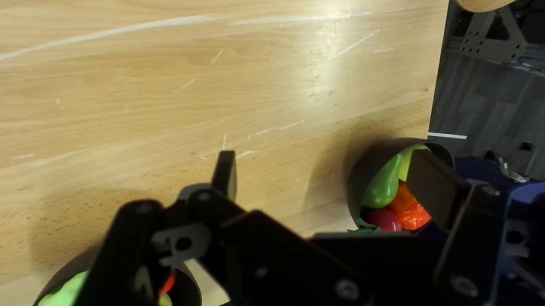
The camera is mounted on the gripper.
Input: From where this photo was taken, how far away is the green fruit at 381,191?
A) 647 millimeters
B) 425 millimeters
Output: B
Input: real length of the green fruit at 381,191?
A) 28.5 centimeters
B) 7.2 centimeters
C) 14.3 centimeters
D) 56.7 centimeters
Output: B
